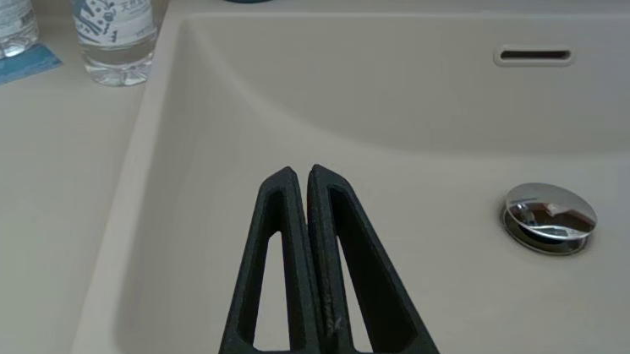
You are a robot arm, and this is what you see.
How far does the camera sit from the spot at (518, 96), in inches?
18.9 in
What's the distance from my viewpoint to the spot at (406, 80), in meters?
0.467 m
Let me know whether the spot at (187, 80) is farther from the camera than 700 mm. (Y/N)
N
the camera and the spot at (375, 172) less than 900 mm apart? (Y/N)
Y
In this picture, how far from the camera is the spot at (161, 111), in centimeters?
30.7 cm
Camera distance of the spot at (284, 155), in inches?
17.7 in
